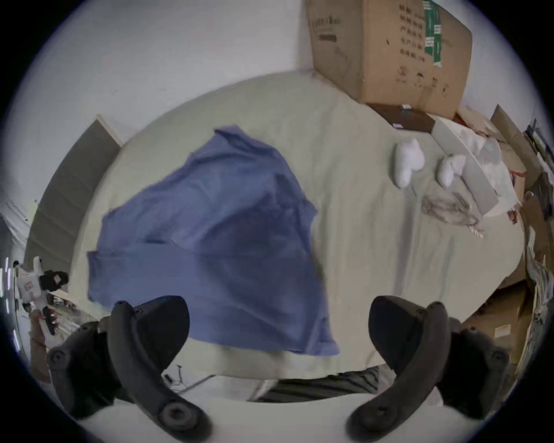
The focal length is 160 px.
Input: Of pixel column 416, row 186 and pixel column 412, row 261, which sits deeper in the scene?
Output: pixel column 416, row 186
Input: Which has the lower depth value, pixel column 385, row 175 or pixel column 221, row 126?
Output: pixel column 385, row 175
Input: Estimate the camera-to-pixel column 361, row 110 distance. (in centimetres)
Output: 36.6 cm
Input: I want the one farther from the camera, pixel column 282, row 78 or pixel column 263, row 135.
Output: pixel column 282, row 78
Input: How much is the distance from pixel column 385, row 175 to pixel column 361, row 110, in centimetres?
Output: 27.2 cm
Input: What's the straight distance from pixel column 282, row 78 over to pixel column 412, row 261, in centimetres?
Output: 88.5 cm
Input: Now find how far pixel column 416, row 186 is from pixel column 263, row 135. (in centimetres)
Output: 34.8 cm
